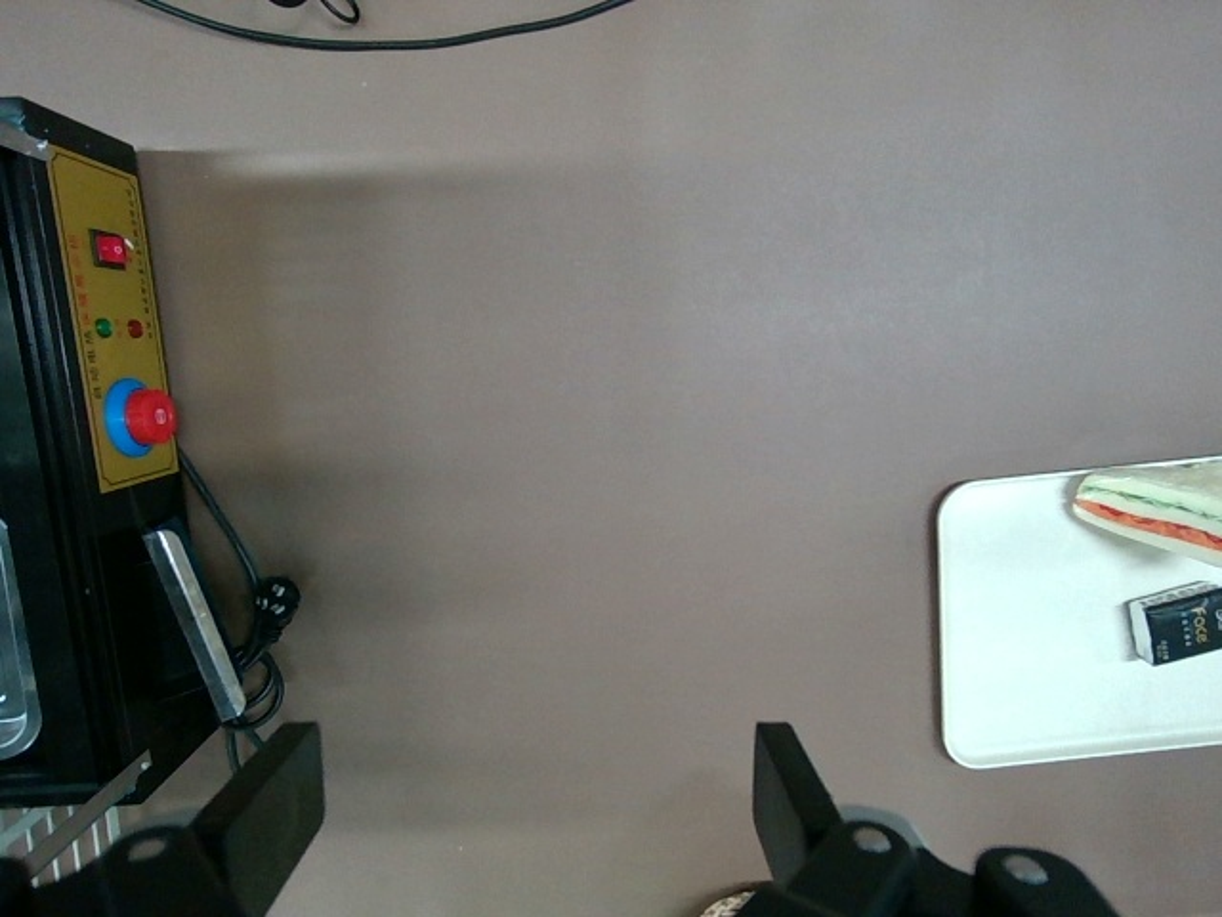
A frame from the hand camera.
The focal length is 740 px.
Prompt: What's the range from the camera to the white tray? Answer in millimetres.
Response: 632 millimeters

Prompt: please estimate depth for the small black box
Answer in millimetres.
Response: 602 millimeters

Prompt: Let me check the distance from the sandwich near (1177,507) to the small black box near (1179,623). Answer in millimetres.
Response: 130 millimeters

